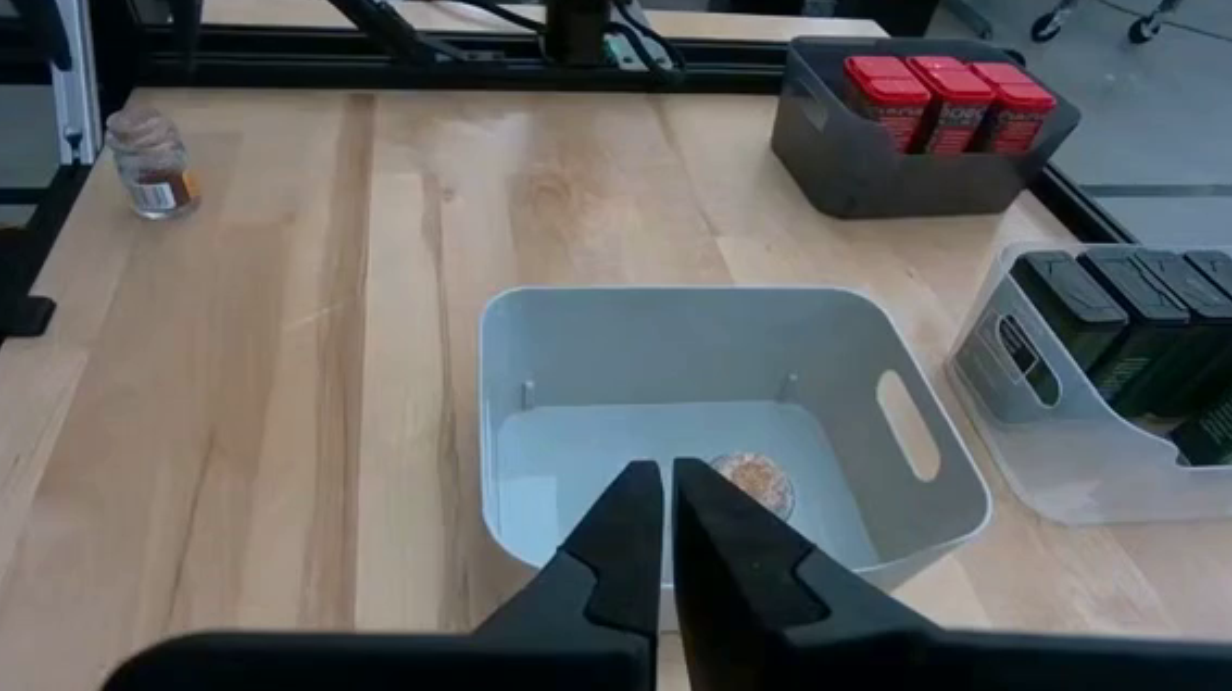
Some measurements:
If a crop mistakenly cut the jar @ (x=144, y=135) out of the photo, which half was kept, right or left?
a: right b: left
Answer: a
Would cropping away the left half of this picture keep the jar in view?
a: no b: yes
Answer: a
